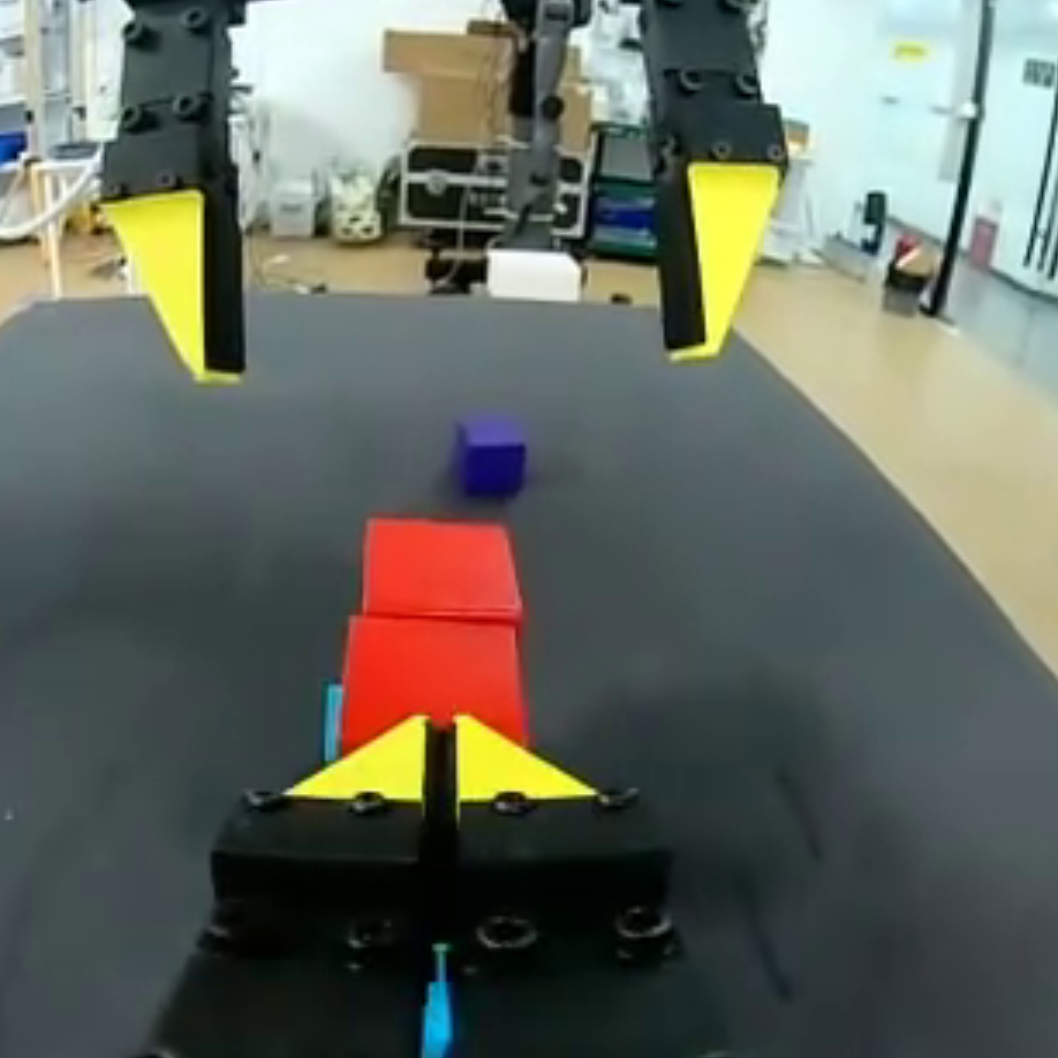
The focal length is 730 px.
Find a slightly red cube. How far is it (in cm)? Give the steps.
Position in the image: (427, 568)
Endpoints: (363, 568), (514, 576)
Apparent span = √((514 − 363)² + (576 − 568)²) = 151 px
True span ≈ 3.0 cm
Depth = focal length × true span / apparent span = 730 × 3.0 / 151 = 14.5 cm
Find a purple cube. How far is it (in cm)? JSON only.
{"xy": [489, 440], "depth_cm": 37.3}
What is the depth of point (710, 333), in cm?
12.6
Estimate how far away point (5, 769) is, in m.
0.204
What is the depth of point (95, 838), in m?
0.190
